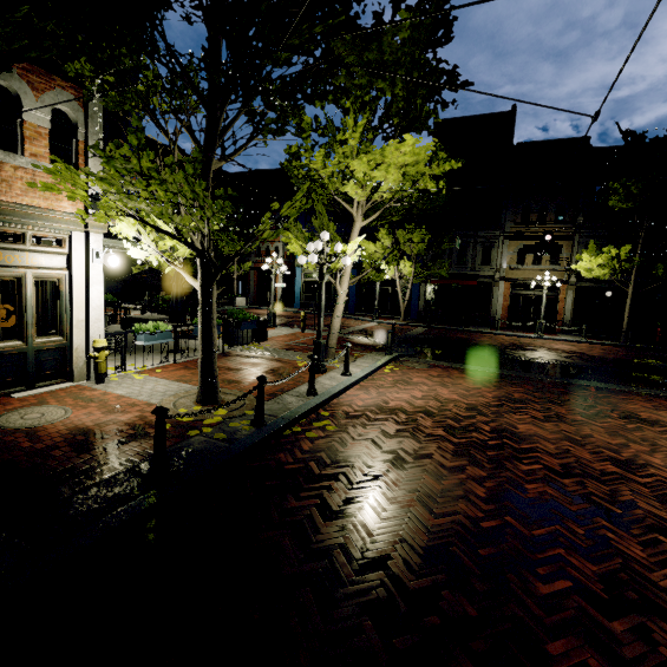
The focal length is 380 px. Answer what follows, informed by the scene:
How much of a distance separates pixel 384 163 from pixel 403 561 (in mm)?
8822

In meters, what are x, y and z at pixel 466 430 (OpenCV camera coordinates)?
(2.44, 1.76, 7.06)

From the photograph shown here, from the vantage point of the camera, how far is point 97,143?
15.4 ft

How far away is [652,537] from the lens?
4.28m

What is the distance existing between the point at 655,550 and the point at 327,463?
12.1 ft

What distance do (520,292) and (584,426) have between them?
20392mm

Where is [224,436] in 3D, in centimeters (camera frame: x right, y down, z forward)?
(-162, 153, 566)

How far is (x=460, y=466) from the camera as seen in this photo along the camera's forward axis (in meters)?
5.62

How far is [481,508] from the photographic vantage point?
460 centimetres

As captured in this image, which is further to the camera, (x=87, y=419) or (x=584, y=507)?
(x=87, y=419)

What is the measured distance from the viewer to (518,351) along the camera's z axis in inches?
661

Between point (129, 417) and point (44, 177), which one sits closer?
point (129, 417)

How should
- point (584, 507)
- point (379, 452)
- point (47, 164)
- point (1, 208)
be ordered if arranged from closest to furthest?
point (584, 507)
point (379, 452)
point (1, 208)
point (47, 164)

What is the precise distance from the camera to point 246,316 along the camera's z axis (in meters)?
12.5

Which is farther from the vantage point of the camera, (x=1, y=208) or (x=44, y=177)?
(x=44, y=177)

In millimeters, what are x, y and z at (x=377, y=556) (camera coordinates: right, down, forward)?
(412, 2112, 3678)

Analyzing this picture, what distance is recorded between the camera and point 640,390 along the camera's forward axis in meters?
11.0

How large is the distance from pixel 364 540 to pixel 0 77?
353 inches

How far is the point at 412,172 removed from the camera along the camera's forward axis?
9.95 metres

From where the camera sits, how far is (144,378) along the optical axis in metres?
8.55

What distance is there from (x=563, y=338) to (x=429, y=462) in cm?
1955

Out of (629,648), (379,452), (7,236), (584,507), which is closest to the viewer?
(629,648)

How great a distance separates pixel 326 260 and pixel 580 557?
25.0 ft
